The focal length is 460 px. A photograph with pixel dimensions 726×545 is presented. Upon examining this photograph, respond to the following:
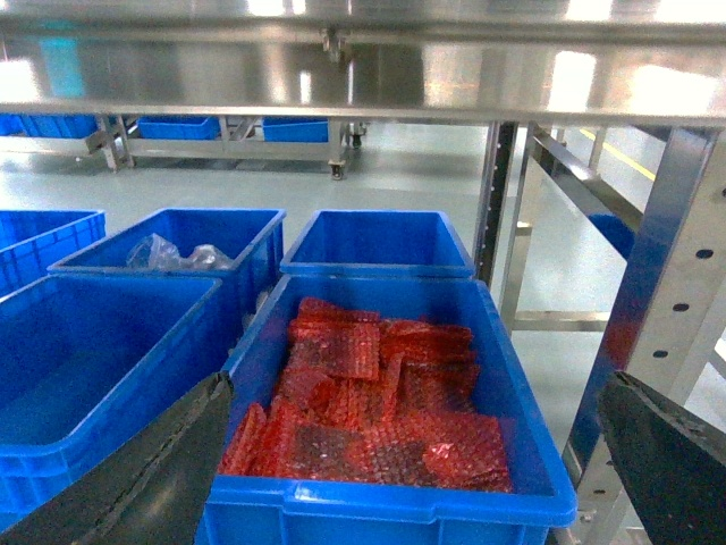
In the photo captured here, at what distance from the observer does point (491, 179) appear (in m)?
0.977

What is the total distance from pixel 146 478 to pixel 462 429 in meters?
0.491

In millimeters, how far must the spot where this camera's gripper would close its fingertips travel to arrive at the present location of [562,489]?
332

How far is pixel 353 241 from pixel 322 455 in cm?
81.1

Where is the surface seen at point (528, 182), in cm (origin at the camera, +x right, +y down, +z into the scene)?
(32.9, -21.1, 95.4)

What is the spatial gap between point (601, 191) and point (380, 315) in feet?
1.306

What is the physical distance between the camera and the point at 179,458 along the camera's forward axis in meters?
0.077

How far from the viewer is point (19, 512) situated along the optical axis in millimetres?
436

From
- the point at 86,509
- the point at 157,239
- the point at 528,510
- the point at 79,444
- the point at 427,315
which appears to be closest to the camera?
the point at 86,509

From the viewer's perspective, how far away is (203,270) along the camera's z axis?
0.801 metres

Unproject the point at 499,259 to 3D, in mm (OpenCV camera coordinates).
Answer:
(338, -61, 1199)

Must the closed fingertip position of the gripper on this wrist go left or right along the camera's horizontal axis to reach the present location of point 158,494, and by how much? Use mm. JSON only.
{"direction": "left", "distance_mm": 43}

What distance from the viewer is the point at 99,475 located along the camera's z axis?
0.069 m

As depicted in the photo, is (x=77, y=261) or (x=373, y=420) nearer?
(x=373, y=420)

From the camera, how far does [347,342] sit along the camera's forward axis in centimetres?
70.5

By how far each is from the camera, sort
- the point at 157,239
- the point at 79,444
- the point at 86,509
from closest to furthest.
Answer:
the point at 86,509 < the point at 79,444 < the point at 157,239

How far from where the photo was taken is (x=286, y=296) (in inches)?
29.30

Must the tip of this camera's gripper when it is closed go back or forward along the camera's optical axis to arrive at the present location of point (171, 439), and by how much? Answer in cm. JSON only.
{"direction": "back", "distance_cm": 2.5}

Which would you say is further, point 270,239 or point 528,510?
point 270,239

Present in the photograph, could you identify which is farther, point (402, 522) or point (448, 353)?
point (448, 353)

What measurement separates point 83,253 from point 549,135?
939 mm

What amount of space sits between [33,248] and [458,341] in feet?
3.093

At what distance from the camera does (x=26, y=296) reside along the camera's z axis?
738 mm

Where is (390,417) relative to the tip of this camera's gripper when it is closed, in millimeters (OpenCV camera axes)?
(15, 143, 459)

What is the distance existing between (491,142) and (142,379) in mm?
787

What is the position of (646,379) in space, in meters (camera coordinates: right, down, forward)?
(0.268, 0.095, 0.442)

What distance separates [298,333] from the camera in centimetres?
73.4
